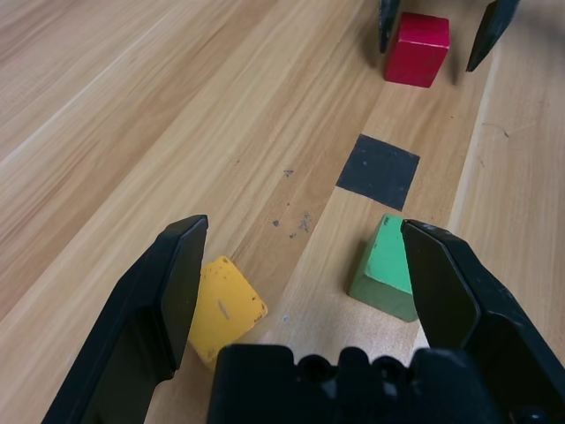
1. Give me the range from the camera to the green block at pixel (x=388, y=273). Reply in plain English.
The green block at pixel (x=388, y=273) is at a depth of 181 millimeters.
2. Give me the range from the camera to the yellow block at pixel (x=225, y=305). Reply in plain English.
The yellow block at pixel (x=225, y=305) is at a depth of 170 millimeters.
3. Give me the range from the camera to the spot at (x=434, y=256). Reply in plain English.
The spot at (x=434, y=256) is at a depth of 100 millimeters.
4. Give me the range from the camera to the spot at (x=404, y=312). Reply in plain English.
The spot at (x=404, y=312) is at a depth of 197 millimeters.
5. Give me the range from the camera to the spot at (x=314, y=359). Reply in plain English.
The spot at (x=314, y=359) is at a depth of 64 millimeters.
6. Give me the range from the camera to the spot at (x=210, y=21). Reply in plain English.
The spot at (x=210, y=21) is at a depth of 354 millimeters.
